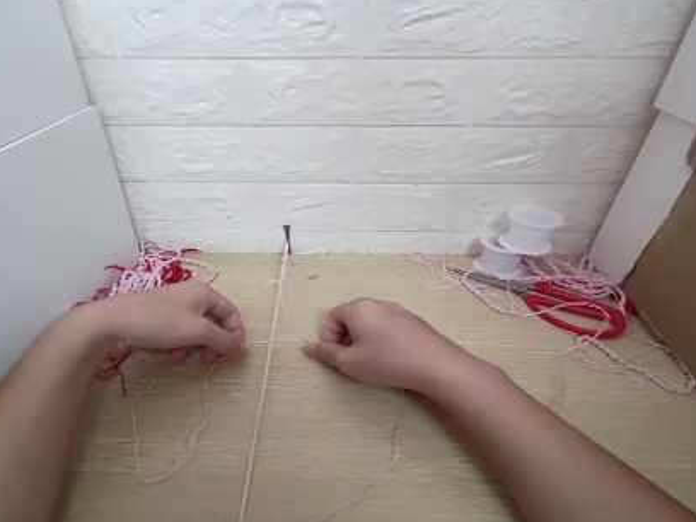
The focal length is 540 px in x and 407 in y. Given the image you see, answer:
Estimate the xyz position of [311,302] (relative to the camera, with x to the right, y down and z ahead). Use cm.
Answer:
(-3.5, 5.1, 51.4)

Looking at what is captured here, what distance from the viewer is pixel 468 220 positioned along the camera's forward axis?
56.5 centimetres

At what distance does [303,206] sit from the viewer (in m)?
0.55

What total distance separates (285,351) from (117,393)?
0.14 metres

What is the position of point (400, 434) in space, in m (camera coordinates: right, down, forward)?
(0.036, 0.160, 0.395)

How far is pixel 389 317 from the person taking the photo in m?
0.40

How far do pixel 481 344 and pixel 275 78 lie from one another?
0.35m

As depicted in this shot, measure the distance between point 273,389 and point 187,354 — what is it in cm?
8.0

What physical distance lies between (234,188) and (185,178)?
0.05 m

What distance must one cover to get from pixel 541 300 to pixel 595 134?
8.27 inches

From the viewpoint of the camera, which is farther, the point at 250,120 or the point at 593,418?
the point at 250,120

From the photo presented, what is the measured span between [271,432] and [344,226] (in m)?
0.28

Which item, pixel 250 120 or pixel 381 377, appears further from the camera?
pixel 250 120

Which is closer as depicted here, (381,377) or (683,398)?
(381,377)

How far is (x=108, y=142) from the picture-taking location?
1.533 ft

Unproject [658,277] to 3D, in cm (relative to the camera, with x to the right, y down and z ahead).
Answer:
(26.5, 1.7, 47.8)

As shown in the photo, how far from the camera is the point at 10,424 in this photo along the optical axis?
0.31 metres

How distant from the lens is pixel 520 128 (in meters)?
0.48

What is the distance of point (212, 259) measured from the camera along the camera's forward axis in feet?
1.93

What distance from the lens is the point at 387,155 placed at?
49.6 centimetres

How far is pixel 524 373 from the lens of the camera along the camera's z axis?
449 millimetres
